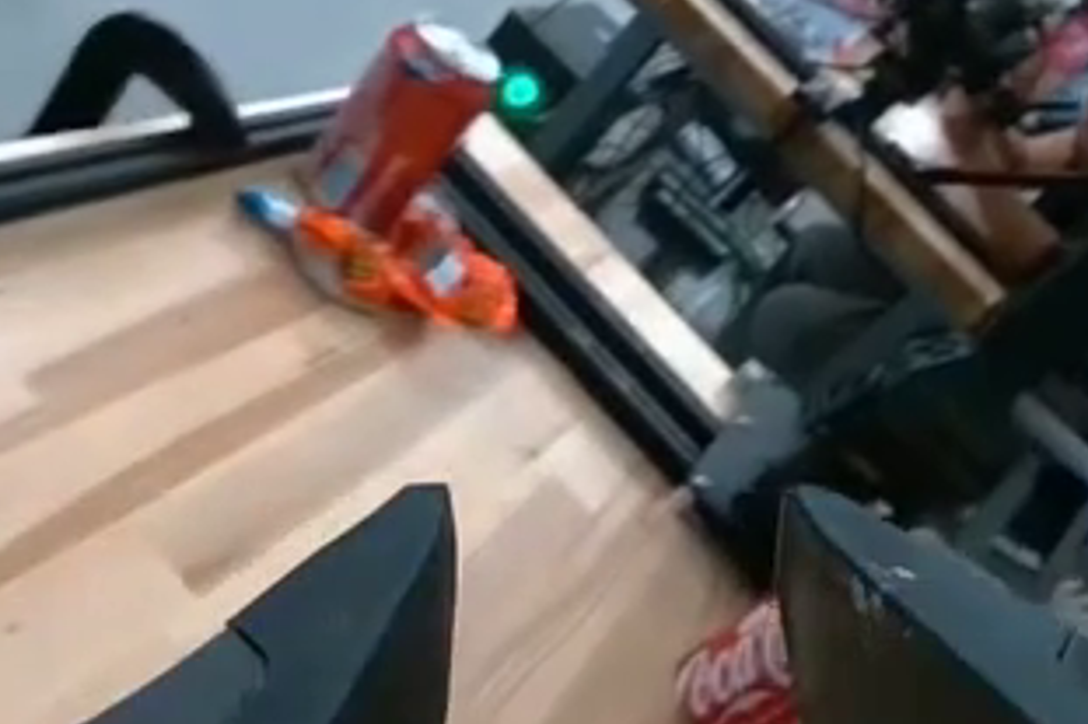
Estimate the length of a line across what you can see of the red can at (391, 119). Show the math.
Physical size ≈ 6.3 cm
Edges: (350, 92), (446, 156)
Size in the image = sqrt((446 - 350)^2 + (156 - 92)^2) = 115 px
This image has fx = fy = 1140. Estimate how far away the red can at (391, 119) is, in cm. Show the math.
Distance from the camera = focal length * physical size / size in the image = 1140 * 6.3 / 115 = 62.5 cm
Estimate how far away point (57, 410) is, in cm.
44.9
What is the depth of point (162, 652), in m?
0.41
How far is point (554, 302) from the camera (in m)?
0.74
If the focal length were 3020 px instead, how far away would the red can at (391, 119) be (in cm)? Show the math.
Distance from the camera = focal length * physical size / size in the image = 3020 * 6.3 / 115 = 165.4 cm
